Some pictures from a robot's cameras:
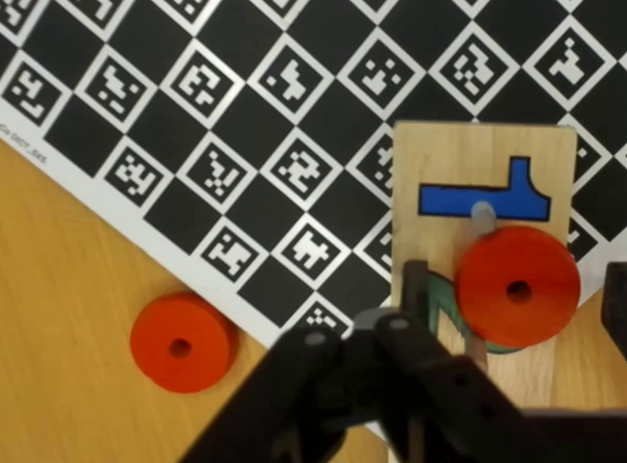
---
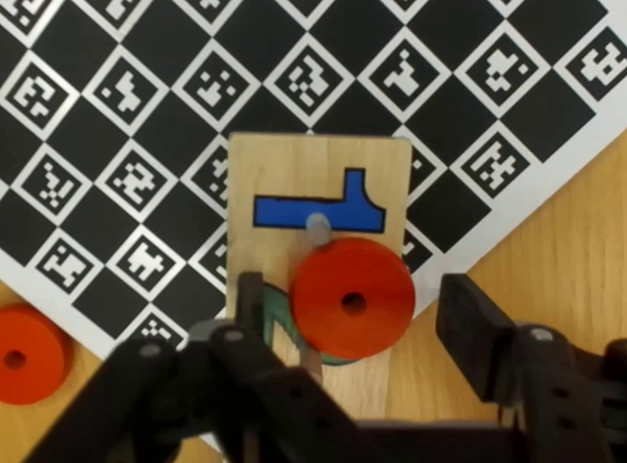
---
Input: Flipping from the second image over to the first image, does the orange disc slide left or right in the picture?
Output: Right.
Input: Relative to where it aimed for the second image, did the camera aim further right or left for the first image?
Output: Left.
